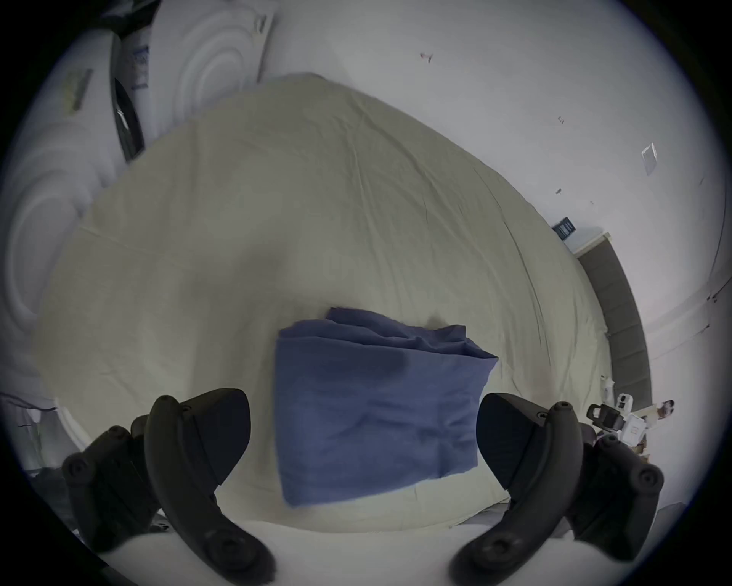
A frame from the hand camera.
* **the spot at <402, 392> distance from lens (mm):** 190
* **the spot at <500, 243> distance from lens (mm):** 431
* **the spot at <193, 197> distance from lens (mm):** 192
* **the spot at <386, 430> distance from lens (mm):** 183
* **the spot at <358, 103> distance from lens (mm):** 489
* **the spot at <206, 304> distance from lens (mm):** 165
